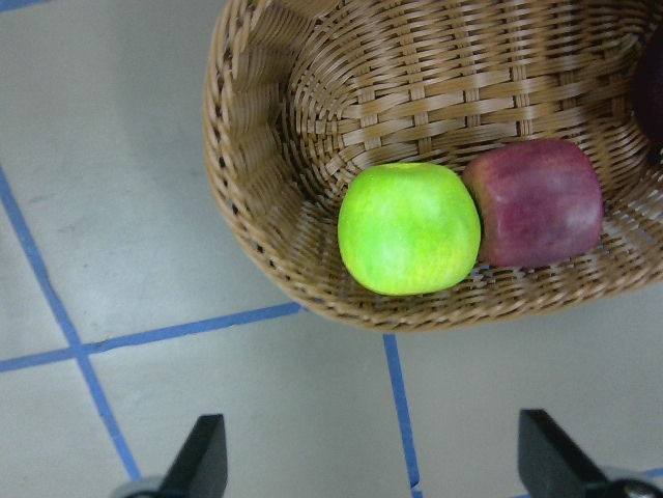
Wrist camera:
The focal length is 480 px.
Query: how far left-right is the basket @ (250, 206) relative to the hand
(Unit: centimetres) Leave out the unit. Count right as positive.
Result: -5.9
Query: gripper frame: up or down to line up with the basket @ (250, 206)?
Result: up
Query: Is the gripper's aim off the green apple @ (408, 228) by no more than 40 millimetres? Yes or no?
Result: No
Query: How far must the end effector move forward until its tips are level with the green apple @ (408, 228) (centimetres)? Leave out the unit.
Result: 9.8
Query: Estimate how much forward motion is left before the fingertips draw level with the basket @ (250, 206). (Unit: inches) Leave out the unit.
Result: 4.6
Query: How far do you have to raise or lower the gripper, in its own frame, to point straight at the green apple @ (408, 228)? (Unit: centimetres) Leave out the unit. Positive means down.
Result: -5.8
